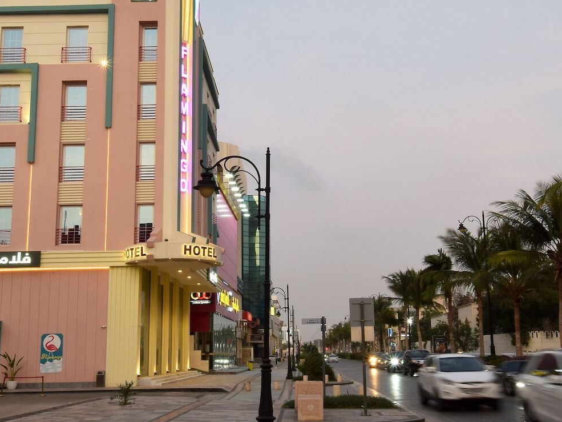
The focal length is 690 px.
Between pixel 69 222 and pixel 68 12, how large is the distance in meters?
10.3

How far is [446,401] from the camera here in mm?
19692

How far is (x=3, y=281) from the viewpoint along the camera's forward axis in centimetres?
3187

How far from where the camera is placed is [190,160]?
3361cm

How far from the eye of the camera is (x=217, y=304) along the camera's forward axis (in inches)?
1854

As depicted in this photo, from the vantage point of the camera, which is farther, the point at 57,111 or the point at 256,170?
the point at 57,111

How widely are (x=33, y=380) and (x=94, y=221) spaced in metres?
7.39

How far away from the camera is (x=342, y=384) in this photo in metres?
31.1

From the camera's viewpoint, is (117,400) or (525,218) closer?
(117,400)

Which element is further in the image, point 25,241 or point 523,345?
point 523,345

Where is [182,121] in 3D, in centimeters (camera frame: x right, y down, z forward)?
(-460, -421, 3297)

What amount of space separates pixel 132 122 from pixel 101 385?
1202cm

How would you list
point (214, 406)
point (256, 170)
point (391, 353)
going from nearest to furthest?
point (256, 170)
point (214, 406)
point (391, 353)

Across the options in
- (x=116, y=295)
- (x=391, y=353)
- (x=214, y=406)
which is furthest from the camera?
(x=391, y=353)

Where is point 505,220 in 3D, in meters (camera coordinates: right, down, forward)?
(11.29, 0.49, 33.75)

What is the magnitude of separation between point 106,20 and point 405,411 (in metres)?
24.7

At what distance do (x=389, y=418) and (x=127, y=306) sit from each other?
56.6ft

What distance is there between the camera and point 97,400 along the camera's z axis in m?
25.5

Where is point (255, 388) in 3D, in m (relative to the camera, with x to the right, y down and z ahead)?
(-1.20, 8.59, 33.35)

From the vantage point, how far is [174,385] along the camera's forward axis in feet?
105

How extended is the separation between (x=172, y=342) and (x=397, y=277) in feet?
115

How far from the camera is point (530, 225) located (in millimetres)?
31391

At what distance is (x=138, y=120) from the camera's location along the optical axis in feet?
109
